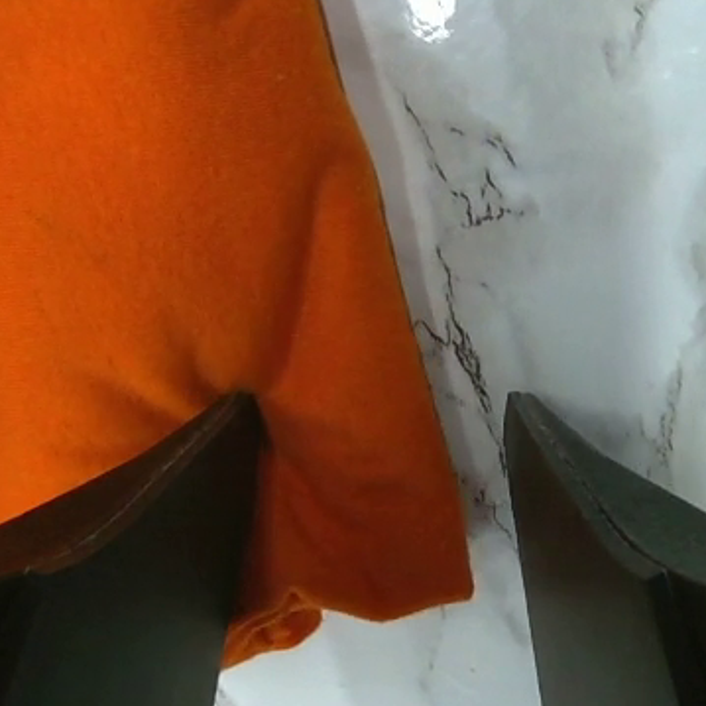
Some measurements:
Does the orange cloth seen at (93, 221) appear on the left or right relative to the tool tip?
Answer: left
How much reach is still needed along the approach axis to get level with the orange cloth in cm?
Answer: roughly 2.2 centimetres
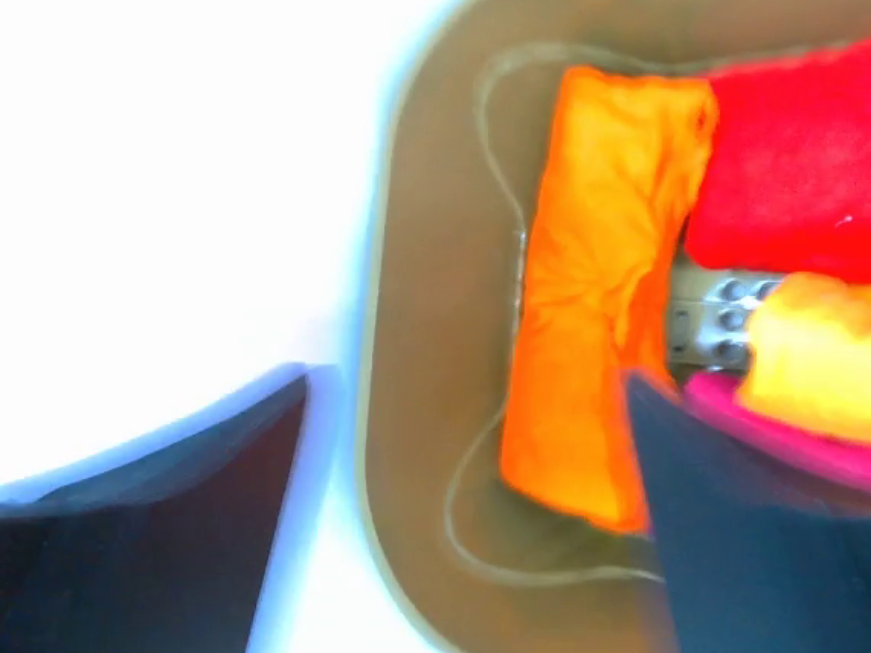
Does the orange cloth seen at (632, 136) appear on the left or right relative to the tool tip?
Answer: right
How much reach is still needed along the approach axis to get level with the orange cloth seen at (632, 136) in cm?
Answer: roughly 14.8 centimetres
